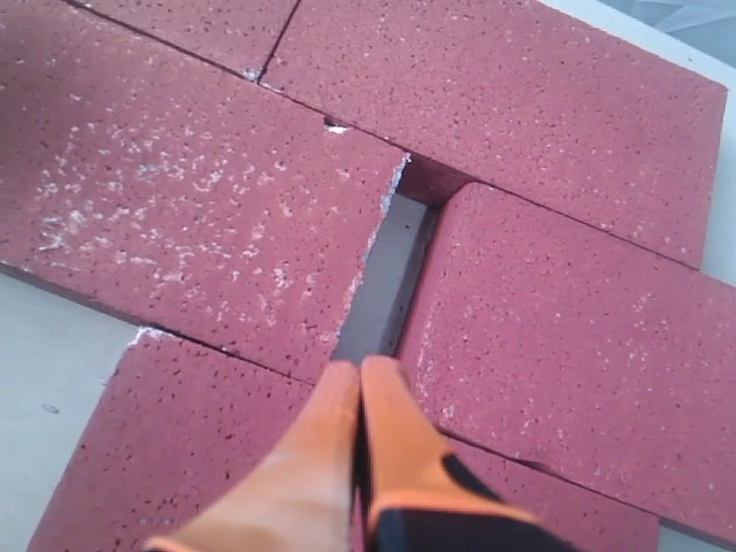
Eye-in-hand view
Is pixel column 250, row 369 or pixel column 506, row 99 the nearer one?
Pixel column 250, row 369
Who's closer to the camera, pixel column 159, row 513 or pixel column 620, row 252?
Pixel column 159, row 513
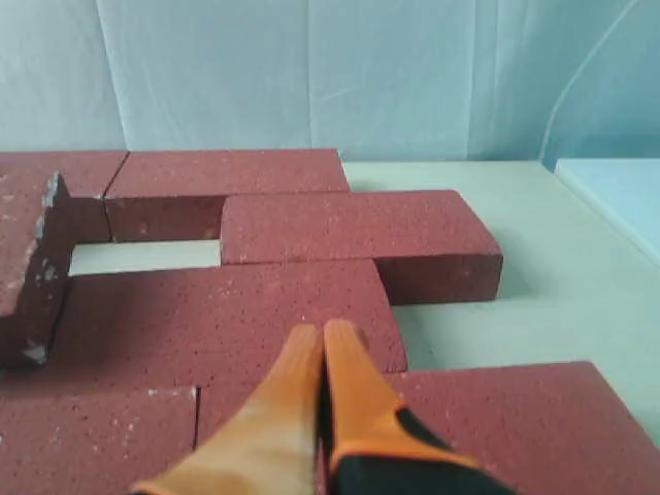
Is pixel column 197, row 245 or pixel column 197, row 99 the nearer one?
Pixel column 197, row 245
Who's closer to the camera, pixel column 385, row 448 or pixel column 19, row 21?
Pixel column 385, row 448
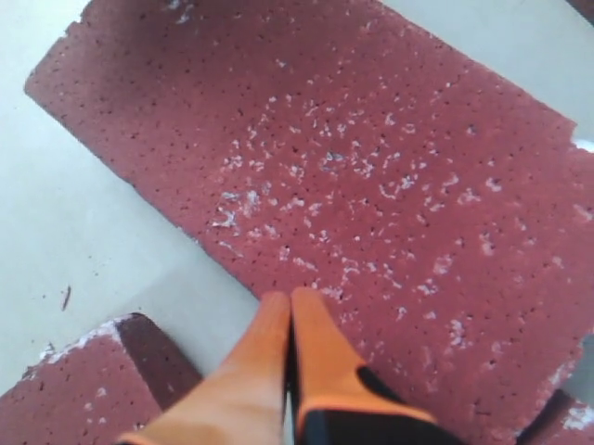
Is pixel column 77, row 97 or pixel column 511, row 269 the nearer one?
Pixel column 511, row 269
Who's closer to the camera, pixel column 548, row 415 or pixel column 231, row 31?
Pixel column 548, row 415
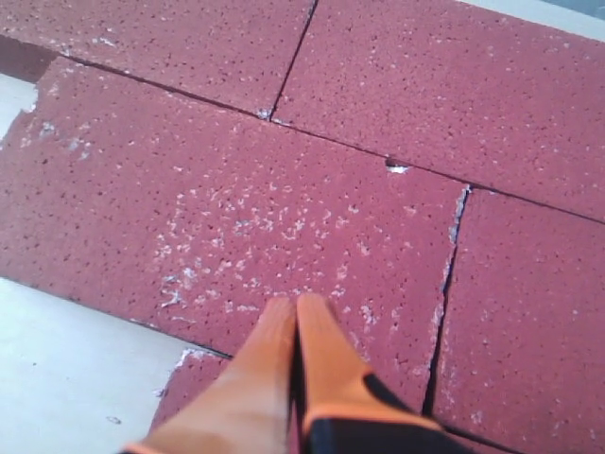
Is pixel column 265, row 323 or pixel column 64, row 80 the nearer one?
Pixel column 265, row 323
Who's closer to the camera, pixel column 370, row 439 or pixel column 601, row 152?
Pixel column 370, row 439
